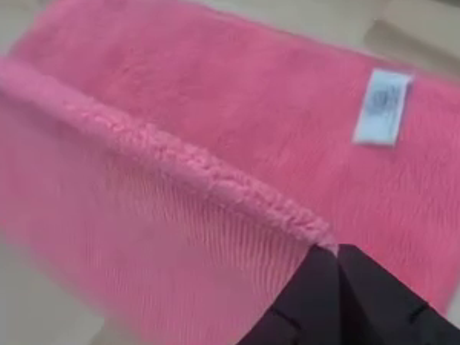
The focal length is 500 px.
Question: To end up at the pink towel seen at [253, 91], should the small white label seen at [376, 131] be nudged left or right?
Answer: Left.

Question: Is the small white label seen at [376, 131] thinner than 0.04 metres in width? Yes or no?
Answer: Yes.

